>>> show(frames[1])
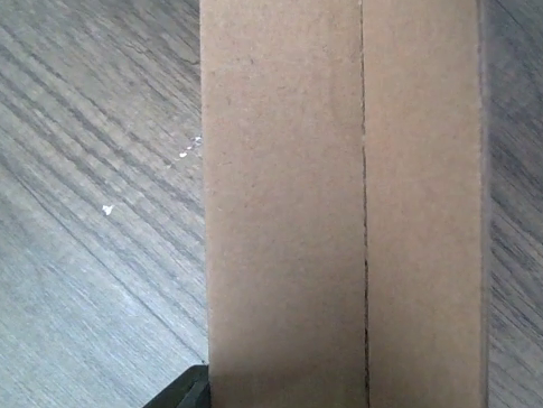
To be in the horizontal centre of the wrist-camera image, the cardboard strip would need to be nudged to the left.
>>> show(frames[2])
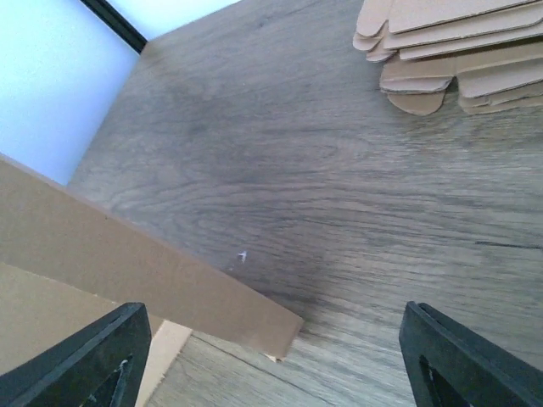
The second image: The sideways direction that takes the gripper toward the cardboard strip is left.
